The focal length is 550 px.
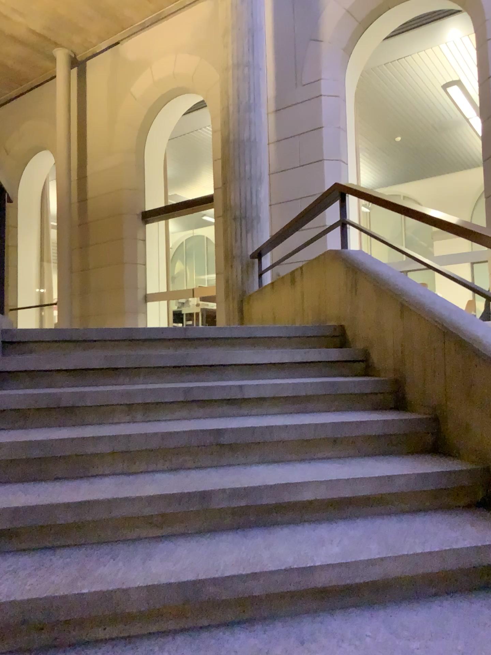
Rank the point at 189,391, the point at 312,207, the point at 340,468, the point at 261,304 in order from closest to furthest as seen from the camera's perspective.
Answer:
the point at 340,468 < the point at 189,391 < the point at 312,207 < the point at 261,304

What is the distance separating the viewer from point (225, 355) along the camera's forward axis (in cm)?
300

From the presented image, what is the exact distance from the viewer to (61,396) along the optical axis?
2342mm

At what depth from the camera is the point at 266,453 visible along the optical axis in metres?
2.22

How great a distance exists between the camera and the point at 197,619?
4.91 ft

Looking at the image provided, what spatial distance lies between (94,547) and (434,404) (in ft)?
5.01

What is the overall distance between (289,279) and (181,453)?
2480mm

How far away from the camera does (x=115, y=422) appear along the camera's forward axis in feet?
7.35

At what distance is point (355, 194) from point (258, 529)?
2135 millimetres

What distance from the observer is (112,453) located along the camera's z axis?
6.91 ft

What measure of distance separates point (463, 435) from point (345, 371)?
0.81m

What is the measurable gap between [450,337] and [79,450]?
61.3 inches

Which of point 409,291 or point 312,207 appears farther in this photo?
point 312,207

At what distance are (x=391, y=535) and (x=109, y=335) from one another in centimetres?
197

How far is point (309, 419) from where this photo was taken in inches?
93.0

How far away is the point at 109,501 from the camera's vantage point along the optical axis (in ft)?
5.76

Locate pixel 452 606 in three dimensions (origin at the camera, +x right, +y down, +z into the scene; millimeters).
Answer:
(600, 823, 1571)

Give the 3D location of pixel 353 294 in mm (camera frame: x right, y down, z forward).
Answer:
(643, -155, 3232)

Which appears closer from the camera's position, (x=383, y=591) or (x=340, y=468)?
(x=383, y=591)

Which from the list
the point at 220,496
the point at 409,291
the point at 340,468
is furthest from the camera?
the point at 409,291

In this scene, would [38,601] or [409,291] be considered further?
[409,291]

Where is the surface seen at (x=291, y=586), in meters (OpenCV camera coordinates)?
(0.13, 0.76, 1.55)

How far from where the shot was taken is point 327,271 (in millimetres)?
3621
